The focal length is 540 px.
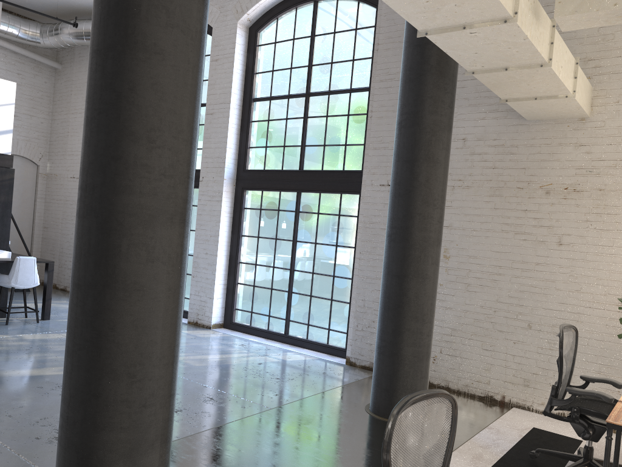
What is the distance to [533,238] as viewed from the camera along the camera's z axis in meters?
5.58

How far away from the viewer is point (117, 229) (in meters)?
2.36

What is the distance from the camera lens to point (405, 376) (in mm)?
4872

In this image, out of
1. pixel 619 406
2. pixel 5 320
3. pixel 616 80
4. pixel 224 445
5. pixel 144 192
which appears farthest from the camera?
pixel 5 320

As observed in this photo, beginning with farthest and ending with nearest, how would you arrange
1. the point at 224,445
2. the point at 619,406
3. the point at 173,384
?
the point at 224,445, the point at 619,406, the point at 173,384

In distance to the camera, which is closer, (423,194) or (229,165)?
(423,194)

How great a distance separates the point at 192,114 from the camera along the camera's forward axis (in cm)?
254

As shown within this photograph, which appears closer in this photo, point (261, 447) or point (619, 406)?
point (619, 406)

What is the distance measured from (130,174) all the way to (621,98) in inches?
189

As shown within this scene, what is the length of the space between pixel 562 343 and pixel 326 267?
13.0 ft

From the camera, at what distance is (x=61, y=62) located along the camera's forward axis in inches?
443

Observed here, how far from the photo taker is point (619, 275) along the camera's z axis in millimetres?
5106

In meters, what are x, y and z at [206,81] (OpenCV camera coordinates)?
(-1.77, -2.71, 9.08)

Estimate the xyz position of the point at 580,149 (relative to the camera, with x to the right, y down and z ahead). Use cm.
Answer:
(268, -92, 535)

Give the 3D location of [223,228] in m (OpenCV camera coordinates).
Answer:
(-1.35, -0.21, 8.37)

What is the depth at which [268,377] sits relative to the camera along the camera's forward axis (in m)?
5.93

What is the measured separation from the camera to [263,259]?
818cm

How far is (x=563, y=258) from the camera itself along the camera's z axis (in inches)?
213

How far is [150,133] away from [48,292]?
646 centimetres

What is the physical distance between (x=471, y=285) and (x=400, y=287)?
4.70ft

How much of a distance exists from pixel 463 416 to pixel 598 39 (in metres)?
3.91

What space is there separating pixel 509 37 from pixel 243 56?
18.6ft
